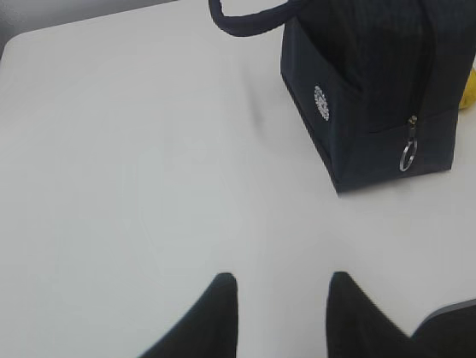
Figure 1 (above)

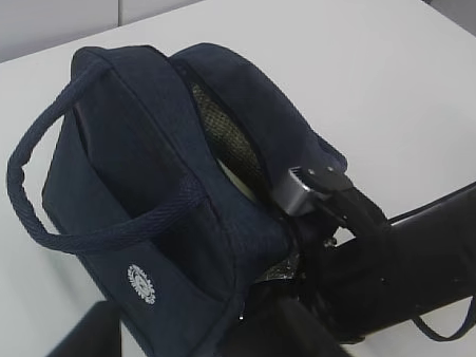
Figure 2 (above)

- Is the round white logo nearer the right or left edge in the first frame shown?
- Right
